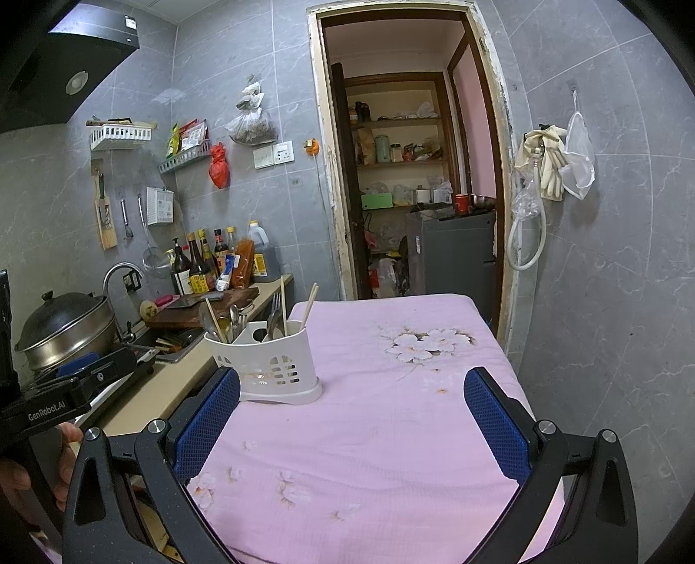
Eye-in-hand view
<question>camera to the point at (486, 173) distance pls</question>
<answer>From the lens, the point at (486, 173) is about 1450 millimeters away.</answer>
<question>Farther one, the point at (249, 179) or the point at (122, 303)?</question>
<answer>For the point at (249, 179) versus the point at (122, 303), the deeper object is the point at (249, 179).</answer>
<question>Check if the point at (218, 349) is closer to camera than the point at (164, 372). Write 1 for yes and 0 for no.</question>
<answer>1</answer>
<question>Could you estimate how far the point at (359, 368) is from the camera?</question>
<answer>The camera depth at the point at (359, 368) is 487 millimeters.</answer>
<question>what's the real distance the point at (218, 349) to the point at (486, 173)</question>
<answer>Between the point at (218, 349) and the point at (486, 173), the distance is 1761 millimeters.</answer>
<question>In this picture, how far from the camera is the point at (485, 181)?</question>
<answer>The point at (485, 181) lies at roughly 1500 millimeters from the camera.</answer>
